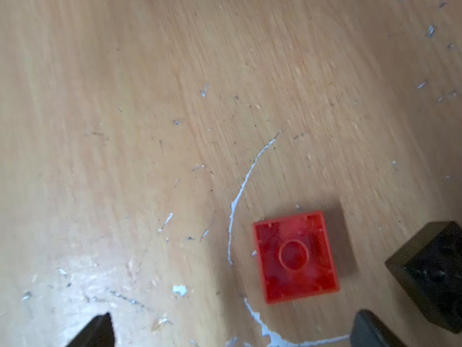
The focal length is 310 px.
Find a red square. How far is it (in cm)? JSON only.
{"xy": [297, 262], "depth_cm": 13.4}
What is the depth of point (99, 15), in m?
0.192
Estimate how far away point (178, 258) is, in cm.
15.7
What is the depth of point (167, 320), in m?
0.151
